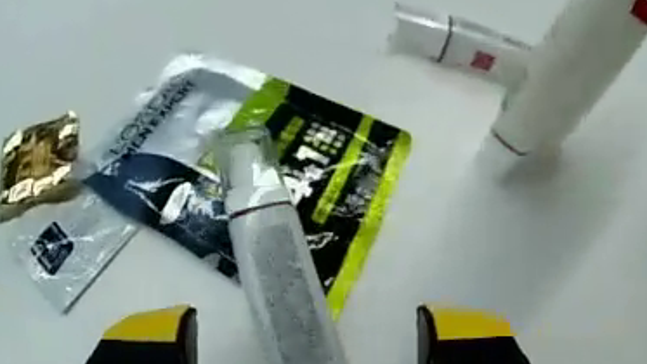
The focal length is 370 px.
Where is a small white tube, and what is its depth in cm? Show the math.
Location: (278, 273)
Endpoints: (241, 284), (310, 260)
Size in pixels = sqrt((310 - 241)^2 + (284 - 260)^2) = 73 px
Real size: about 2.7 cm
Depth = focal length * real size / size in pixels = 370 * 2.7 / 73 = 13.7 cm
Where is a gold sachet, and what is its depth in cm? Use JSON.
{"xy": [39, 151], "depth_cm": 18.6}
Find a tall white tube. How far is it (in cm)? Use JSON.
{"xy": [521, 129], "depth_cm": 15.5}
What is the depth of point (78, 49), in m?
0.240
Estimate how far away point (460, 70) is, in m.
0.244
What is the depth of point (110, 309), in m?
0.145
